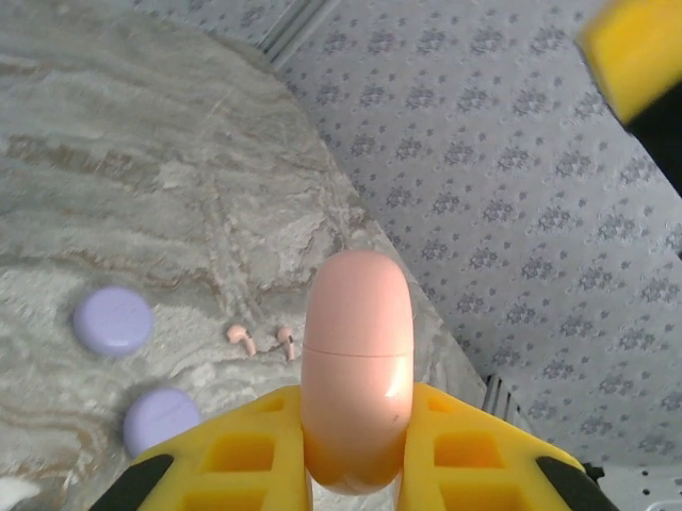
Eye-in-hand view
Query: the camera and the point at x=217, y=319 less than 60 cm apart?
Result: Yep.
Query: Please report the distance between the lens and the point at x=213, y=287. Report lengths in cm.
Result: Approximately 38.0 cm.
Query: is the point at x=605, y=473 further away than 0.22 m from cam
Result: Yep.
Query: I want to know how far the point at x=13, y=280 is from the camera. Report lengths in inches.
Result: Approximately 10.3 in.
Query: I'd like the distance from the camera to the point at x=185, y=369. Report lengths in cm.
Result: Approximately 31.9 cm.
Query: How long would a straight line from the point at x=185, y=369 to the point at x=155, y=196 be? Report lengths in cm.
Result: Approximately 16.6 cm.
